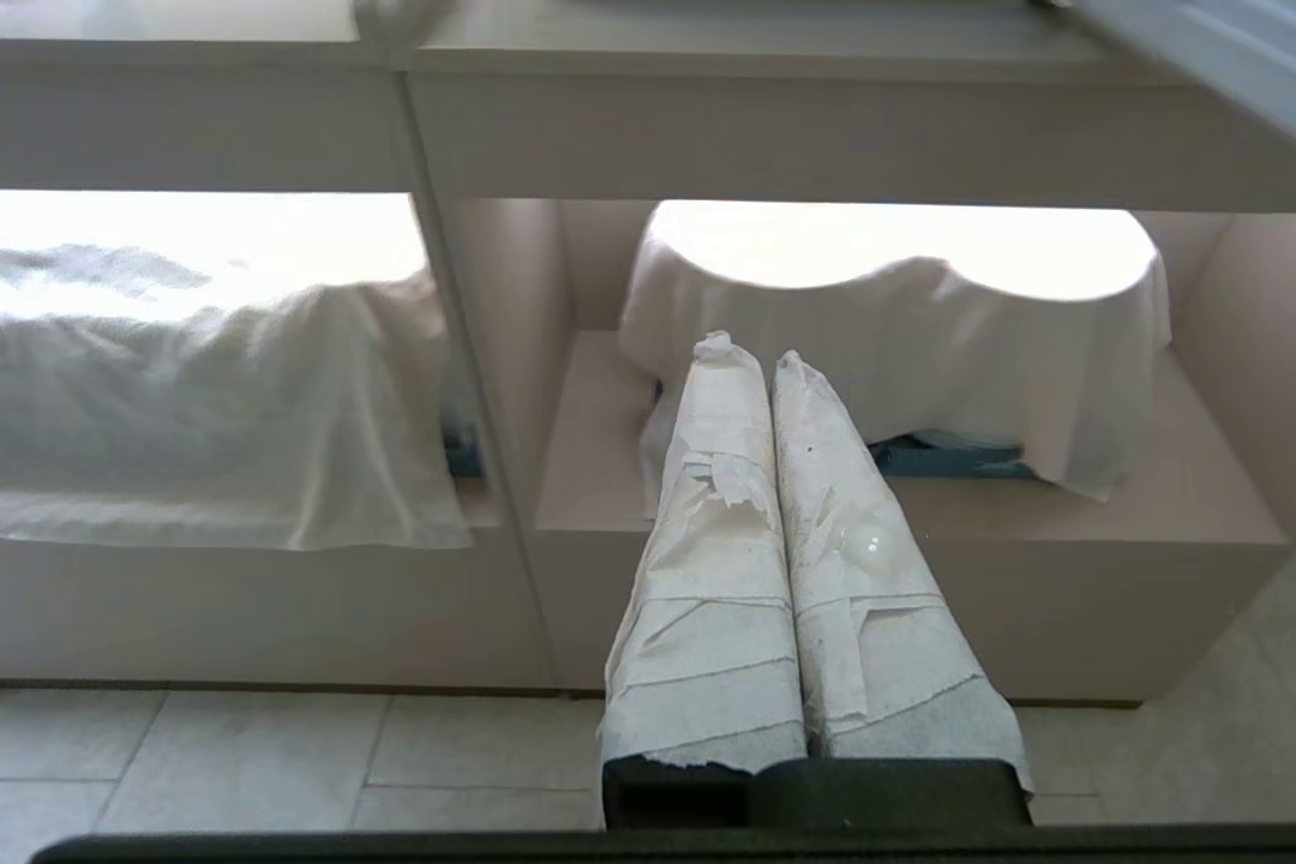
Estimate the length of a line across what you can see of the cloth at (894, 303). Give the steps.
Physical size ≈ 52.6 cm
Opposite edges: (642, 244), (1153, 365)
Size in pixels = √((1153 − 642)² + (365 − 244)²) = 525 px
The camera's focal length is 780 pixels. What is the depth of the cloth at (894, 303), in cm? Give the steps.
Depth = focal length × physical size / size in pixels = 780 × 52.6 / 525 = 78.1 cm
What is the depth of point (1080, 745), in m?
1.07
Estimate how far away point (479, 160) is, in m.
0.53
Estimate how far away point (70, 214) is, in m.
0.84
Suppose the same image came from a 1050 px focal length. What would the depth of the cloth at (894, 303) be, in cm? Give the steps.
Depth = focal length × physical size / size in pixels = 1050 × 52.6 / 525 = 105.2 cm
